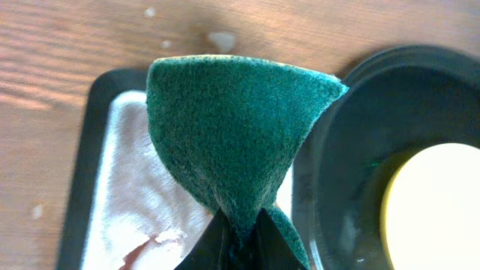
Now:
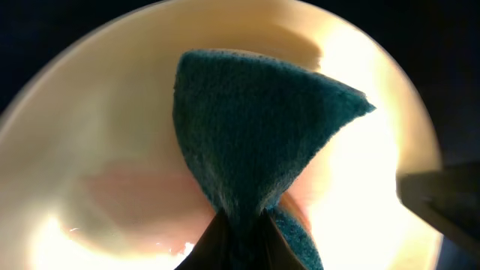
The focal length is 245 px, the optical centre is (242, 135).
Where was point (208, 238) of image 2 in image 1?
on the gripper
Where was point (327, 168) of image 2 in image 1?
[465, 208]
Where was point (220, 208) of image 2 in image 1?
on the gripper
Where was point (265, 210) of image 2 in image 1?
on the gripper
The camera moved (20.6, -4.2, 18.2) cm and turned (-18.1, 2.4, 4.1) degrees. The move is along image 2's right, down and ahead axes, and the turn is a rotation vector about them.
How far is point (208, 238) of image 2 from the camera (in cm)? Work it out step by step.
In image 1: it moves with the camera, so can't triangulate
Estimated depth ≈ 6.8 cm
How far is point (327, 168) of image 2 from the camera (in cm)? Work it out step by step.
In image 1: (465, 208)
Lens distortion: small
Corrected for the turn = (465, 208) rotated by (18.1, -2.4, -4.1) degrees = (442, 113)
Shift in x = 442 - 327 = 115 px
Pixels from centre = 442 - 242 = 200 px
Depth = (focal length * move right - pixels from centre * move ahead) / shift = (245 * 20.6 - 200 * 18.2) / 115 = (5047 - 3640) / 115 = 1407 / 115 = 12.2 cm
